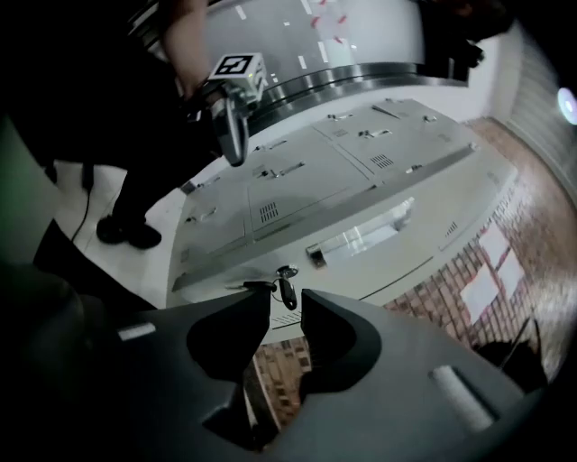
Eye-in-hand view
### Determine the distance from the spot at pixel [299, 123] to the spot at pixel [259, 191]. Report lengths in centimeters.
53 cm

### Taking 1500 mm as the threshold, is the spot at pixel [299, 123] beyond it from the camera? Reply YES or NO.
NO

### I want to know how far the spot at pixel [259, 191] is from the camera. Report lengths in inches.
22 in

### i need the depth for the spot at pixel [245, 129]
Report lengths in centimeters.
21 cm

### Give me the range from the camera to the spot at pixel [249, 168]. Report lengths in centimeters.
67 cm

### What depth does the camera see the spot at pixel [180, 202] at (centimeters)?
78 cm

